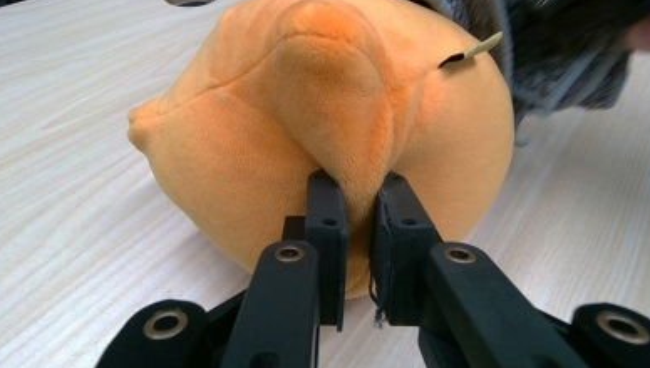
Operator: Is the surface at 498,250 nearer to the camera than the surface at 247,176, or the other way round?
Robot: The surface at 247,176
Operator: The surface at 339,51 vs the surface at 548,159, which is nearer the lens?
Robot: The surface at 339,51
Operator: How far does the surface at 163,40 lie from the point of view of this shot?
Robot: About 278 millimetres
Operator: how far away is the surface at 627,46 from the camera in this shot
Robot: About 153 millimetres
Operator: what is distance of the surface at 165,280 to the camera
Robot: About 159 millimetres
